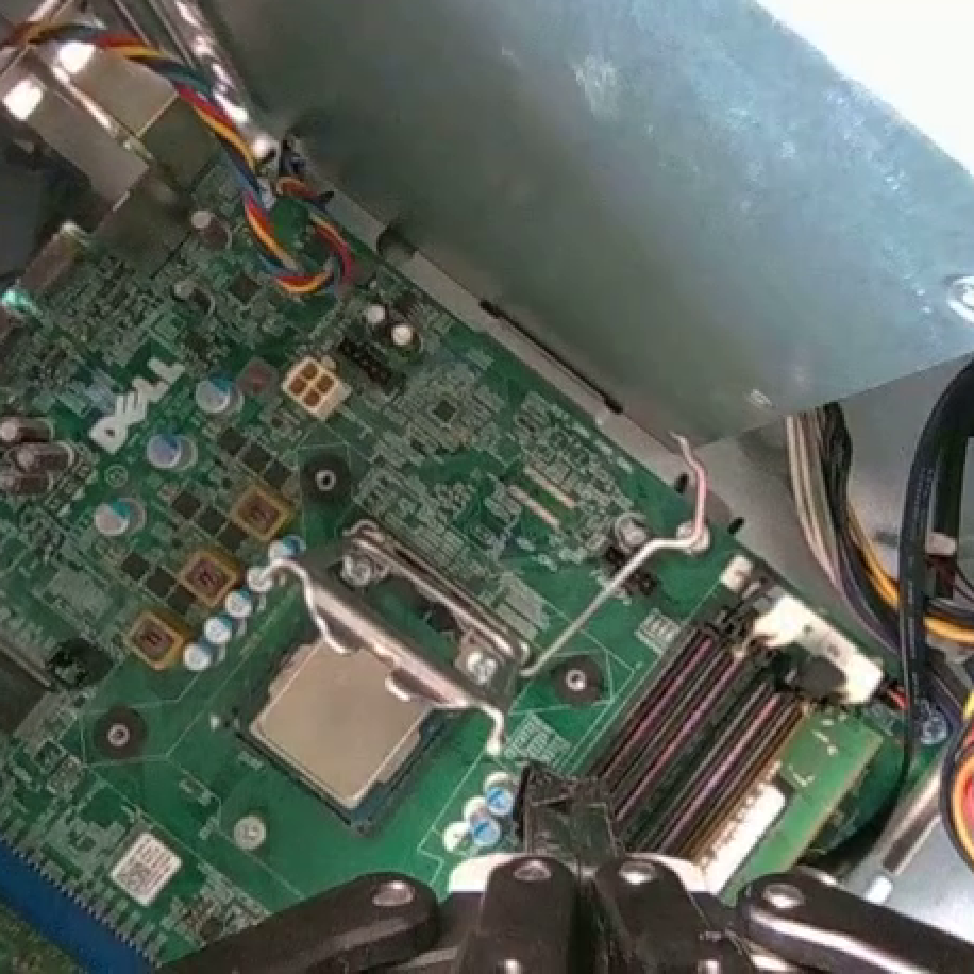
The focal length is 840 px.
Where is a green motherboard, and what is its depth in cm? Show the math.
Location: (32, 666)
Edge pixels: (41, 870), (467, 326)
Apparent size = √((467 − 41)² + (870 − 326)²) = 691 px
Physical size ≈ 16.1 cm
Depth = focal length × physical size ÷ apparent size = 840 × 16.1 ÷ 691 = 19.6 cm
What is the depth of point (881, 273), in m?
0.083
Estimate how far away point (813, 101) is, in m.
0.068
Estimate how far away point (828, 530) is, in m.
0.196
